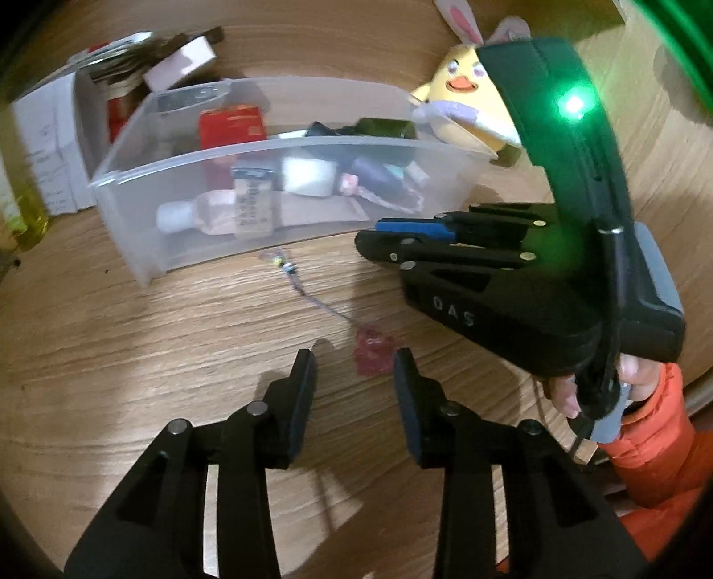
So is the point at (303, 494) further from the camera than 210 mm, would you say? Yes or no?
No.

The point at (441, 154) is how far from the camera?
152 mm.

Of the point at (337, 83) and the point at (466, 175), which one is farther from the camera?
The point at (337, 83).

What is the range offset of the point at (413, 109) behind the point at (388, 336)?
86 mm.

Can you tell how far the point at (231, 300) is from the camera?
143 mm.

